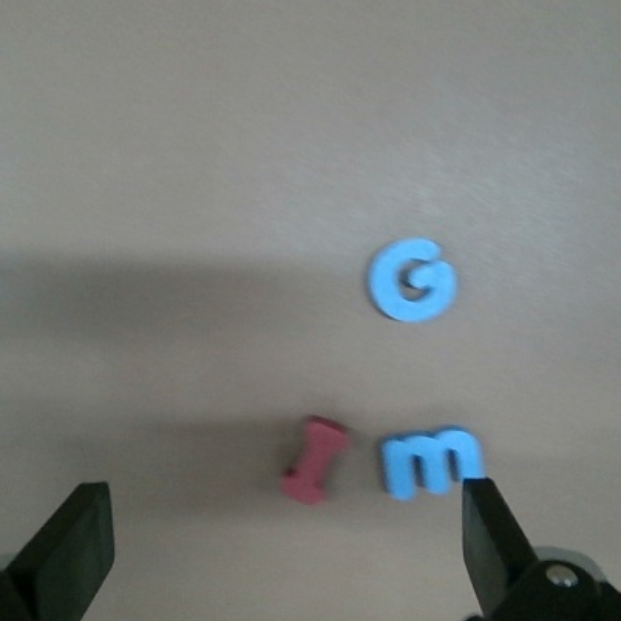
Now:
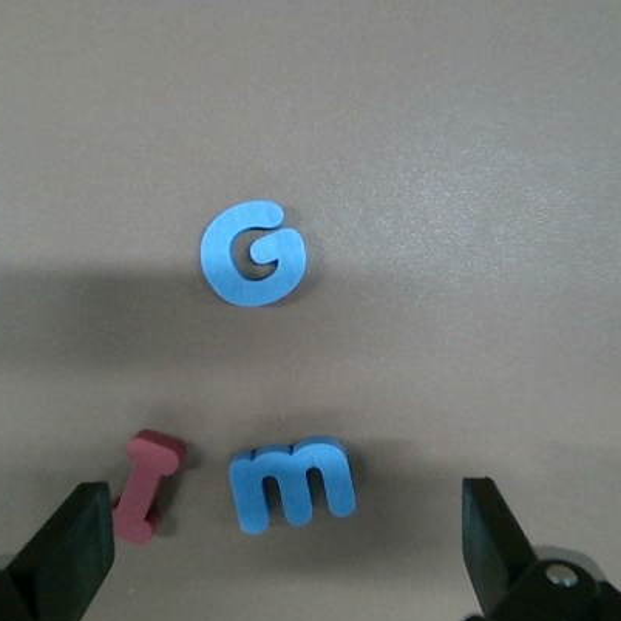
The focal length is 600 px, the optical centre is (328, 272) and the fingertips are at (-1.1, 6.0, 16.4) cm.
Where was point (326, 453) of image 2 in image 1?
[461, 439]
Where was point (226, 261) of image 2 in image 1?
[390, 285]
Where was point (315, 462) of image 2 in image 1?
[452, 445]
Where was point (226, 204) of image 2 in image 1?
[391, 240]
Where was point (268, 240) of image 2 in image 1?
[424, 269]
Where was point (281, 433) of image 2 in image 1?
[427, 421]
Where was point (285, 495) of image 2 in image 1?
[427, 470]
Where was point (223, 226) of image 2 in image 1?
[388, 257]
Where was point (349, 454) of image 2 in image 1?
[479, 441]
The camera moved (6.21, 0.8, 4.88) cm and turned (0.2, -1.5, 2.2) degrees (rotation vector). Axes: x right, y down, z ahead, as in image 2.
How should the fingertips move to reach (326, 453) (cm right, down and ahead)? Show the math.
Match in image 1: (461, 439)
Lens distortion: small
Without the rotation = (461, 439) rotated by (-0.2, 1.5, -2.2) degrees = (484, 437)
Parallax in x = 484 - 326 = 158 px
Pixels from centre = 484 - 328 = 156 px
Depth = (focal length * move right - pixels from centre * move ahead) / parallax = (600 * 6.21 - 156 * 4.88) / 158 = (3726 - 761.28) / 158 = 2964.72 / 158 = 18.8 cm
Right of the camera = (x - centre x) * depth / focal length = (326 - 328) * 18.8 / 600 = -0.1 cm
Down from the camera = (y - centre y) * depth / focal length = (453 - 272) * 18.8 / 600 = 5.7 cm
Offset = (right, down, depth) - fingertips = (-0.1, 5.7, 18.8) - (-1.1, 6.0, 16.4) = (1.0, -0.3, 2.4) cm
If I closed now, would that point be between the fingertips? no
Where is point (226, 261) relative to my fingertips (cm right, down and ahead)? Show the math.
Match in image 1: (390, 285)
Lens distortion: small
Without the rotation = (390, 285) rotated by (-0.2, 1.5, -2.2) degrees = (406, 284)
Parallax in x = 406 - 226 = 180 px
Pixels from centre = 406 - 328 = 78 px
Depth = (focal length * move right - pixels from centre * move ahead) / parallax = (600 * 6.21 - 78 * 4.88) / 180 = (3726 - 380.64) / 180 = 3345.36 / 180 = 18.6 cm
Right of the camera = (x - centre x) * depth / focal length = (226 - 328) * 18.6 / 600 = -3.2 cm
Down from the camera = (y - centre y) * depth / focal length = (261 - 272) * 18.6 / 600 = -0.3 cm
Offset = (right, down, depth) - fingertips = (-3.2, -0.3, 18.6) - (-1.1, 6.0, 16.4) = (-2.1, -6.3, 2.2) cm
If I closed now, would that point be between the fingertips? no
